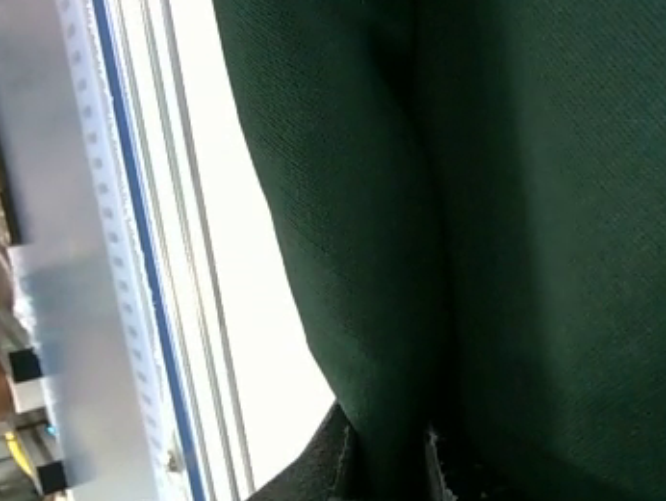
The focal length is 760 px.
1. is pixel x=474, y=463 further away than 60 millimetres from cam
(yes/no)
yes
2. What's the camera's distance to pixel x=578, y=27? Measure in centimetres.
about 9.6 centimetres
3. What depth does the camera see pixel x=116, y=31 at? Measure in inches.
about 11.1 inches
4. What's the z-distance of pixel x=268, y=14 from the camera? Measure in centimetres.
about 11.6 centimetres
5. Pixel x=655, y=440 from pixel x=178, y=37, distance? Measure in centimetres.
about 18.9 centimetres
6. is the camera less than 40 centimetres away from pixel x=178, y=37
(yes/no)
yes
